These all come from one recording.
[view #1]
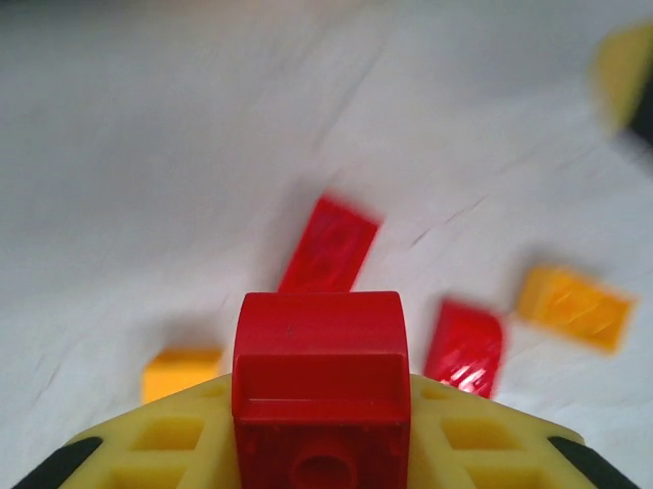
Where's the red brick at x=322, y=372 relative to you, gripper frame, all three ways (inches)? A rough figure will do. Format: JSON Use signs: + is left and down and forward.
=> {"left_in": 0, "down_in": -1, "forward_in": -1}
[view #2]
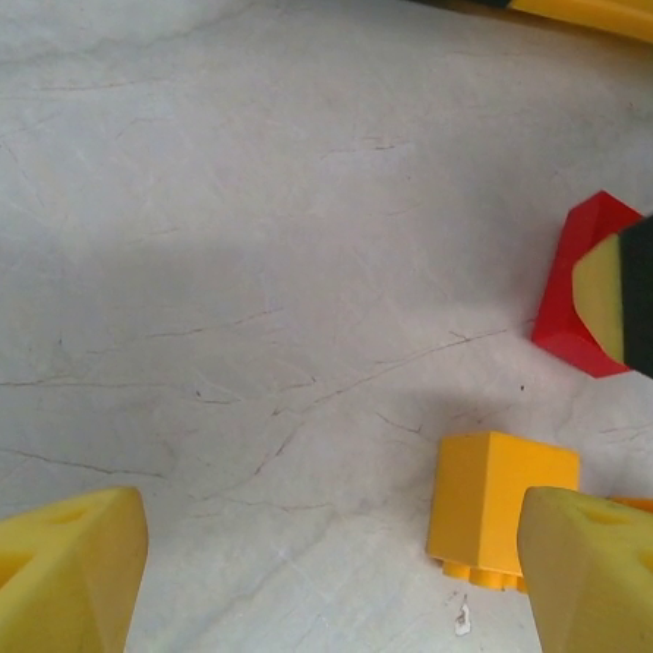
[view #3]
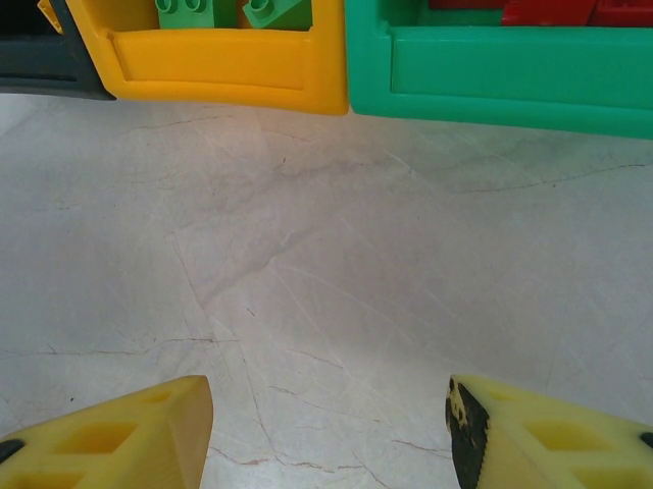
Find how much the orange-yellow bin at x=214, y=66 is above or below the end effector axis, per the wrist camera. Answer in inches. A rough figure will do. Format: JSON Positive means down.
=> {"down_in": -3}
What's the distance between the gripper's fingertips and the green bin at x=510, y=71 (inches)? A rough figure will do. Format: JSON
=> {"value_in": 4}
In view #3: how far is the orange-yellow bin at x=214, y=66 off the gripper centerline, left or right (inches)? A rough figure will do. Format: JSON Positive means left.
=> {"left_in": 2}
